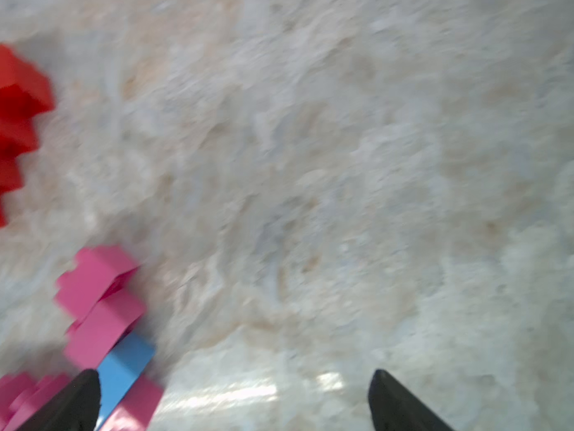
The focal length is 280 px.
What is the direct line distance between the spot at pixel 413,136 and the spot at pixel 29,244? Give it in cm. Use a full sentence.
Taking depth into account, the spot at pixel 413,136 and the spot at pixel 29,244 are 24.9 centimetres apart.
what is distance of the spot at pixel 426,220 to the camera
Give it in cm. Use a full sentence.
As far as I can tell, the spot at pixel 426,220 is 18.8 centimetres from the camera.
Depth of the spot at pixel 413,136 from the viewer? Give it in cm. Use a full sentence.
The distance between the lens and the spot at pixel 413,136 is 18.9 centimetres.
